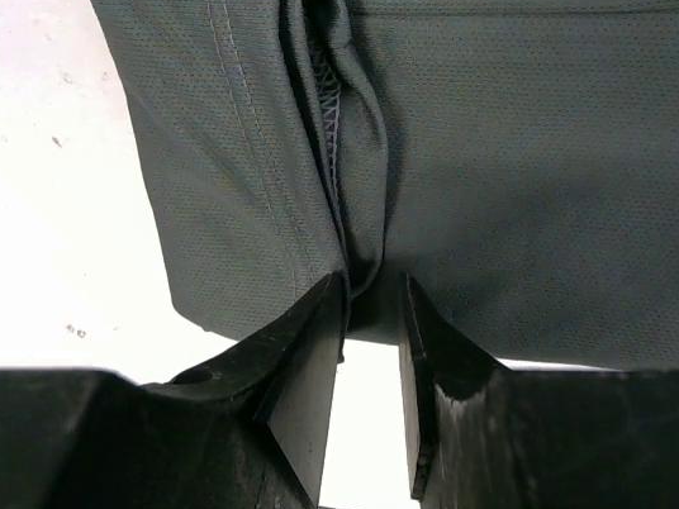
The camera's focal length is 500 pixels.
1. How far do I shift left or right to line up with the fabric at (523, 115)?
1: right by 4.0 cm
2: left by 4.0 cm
1
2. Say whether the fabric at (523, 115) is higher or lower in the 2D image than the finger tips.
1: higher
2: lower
1
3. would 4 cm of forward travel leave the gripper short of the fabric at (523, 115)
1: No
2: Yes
1
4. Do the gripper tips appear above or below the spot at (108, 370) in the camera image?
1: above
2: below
1
